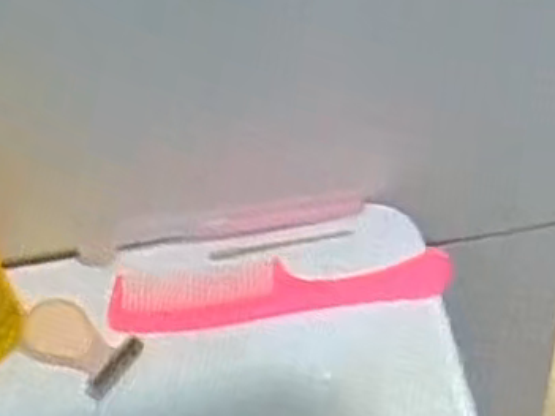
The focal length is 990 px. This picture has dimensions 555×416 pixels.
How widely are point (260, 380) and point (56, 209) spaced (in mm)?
174

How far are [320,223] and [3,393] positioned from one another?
221 millimetres

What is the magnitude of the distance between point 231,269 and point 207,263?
19 mm

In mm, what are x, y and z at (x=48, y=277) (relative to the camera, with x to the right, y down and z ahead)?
(-151, 46, 668)

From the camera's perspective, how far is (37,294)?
0.668 meters

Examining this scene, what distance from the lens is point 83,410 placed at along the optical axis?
612mm

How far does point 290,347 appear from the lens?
0.609m

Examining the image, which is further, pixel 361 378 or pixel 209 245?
pixel 209 245

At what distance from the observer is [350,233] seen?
2.140ft

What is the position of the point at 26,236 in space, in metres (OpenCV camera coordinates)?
(-0.163, 0.019, 0.660)

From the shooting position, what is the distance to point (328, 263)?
2.156 feet

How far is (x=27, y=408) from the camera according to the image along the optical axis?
612 millimetres

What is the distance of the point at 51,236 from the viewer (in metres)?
0.661

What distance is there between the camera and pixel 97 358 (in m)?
0.609

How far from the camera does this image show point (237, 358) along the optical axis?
612mm

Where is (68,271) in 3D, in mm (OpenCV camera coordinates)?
(-137, 42, 669)

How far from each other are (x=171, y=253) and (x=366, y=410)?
6.48 inches

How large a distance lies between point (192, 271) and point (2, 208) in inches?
5.02

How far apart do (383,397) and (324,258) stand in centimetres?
11.0
